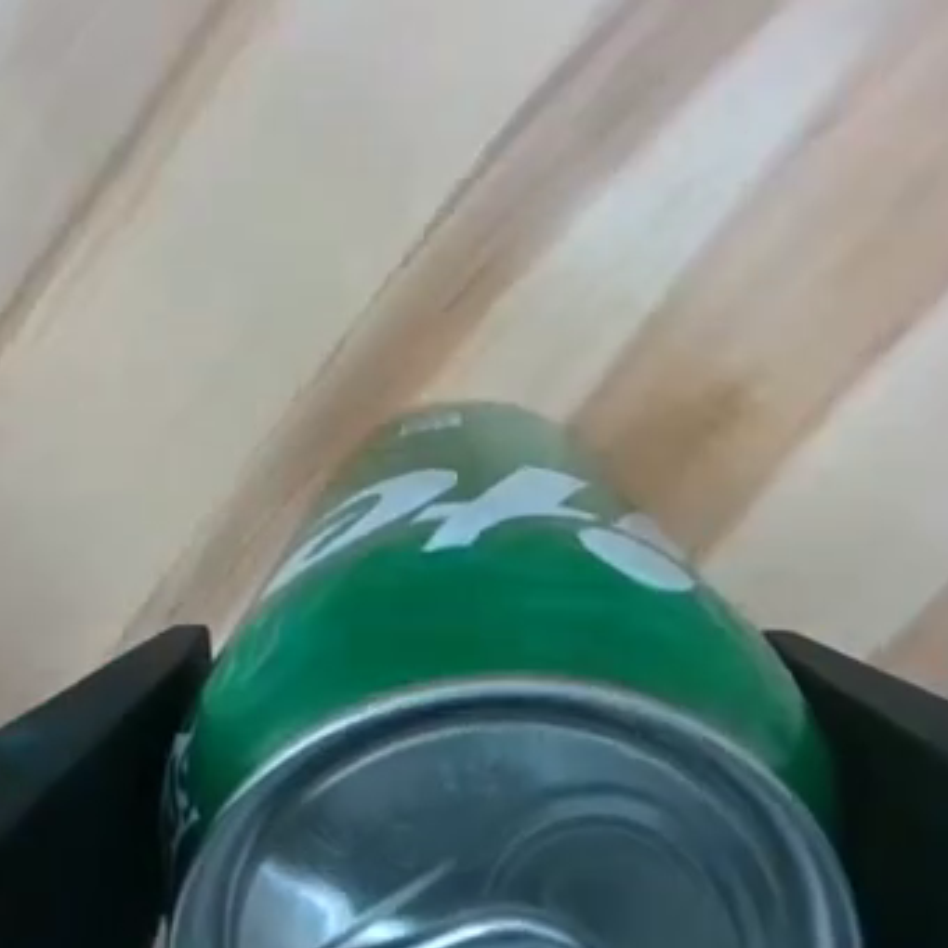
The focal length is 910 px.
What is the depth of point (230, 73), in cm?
16.5
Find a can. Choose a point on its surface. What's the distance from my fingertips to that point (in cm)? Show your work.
Where the fingertips would meet: at (482, 668), depth ≈ 11.0 cm
Can: at (497, 779), depth ≈ 6.9 cm
Ahead = object depth - fingertip depth = 6.9 - 11.0 = -4.1 cm
Right of the fingertips ≈ -0.3 cm
Down from the fingertips ≈ 0.1 cm
Total distance = √(ahead² + right² + down²) = √((-4.1)² + (-0.3)² + 0.1²) = 4.1 cm
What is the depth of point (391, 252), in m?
0.173
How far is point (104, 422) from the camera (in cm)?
18.4
